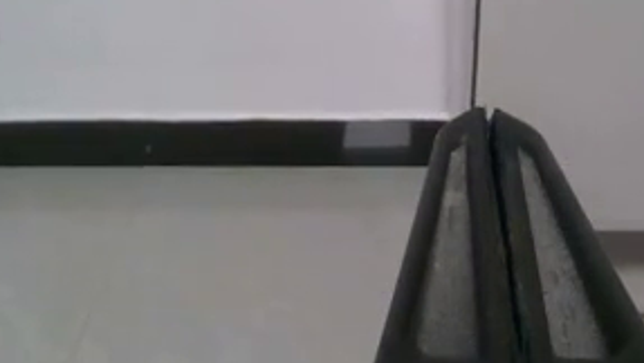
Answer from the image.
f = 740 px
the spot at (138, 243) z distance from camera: 81.4 centimetres
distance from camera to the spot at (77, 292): 77.7 centimetres
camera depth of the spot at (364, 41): 77.1 centimetres
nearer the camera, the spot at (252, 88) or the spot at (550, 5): the spot at (550, 5)
